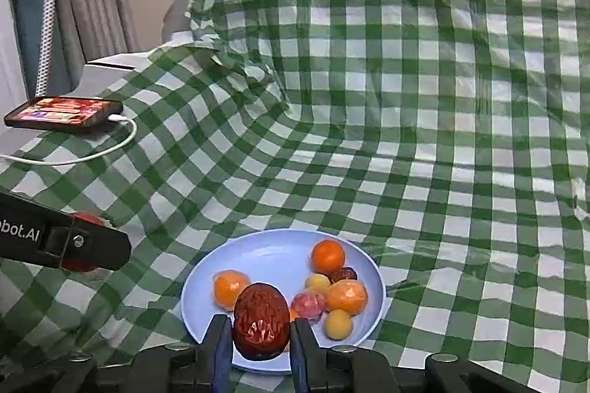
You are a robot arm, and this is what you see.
Horizontal centring check: should the phone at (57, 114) move left or right, with the camera held still?
right
i need to know: does the orange fruit at (345, 295) go farther from the camera or closer to the camera when it's moved to the dark red fruit at (260, 331)?
closer
which direction does the blue plate at (273, 256) need to be dragged to reach the green checked cloth at (501, 92), right or left?
right
The orange fruit at (345, 295) is the destination. Which way should the green checked cloth at (501, 92) be pushed: left or right?
left
Would getting the dark red fruit at (260, 331) to the green checked cloth at (501, 92) involve moving it closer to the camera or farther from the camera?
farther
Down or up in the picture: which way must the blue plate at (273, 256) go to end up at the phone?
up
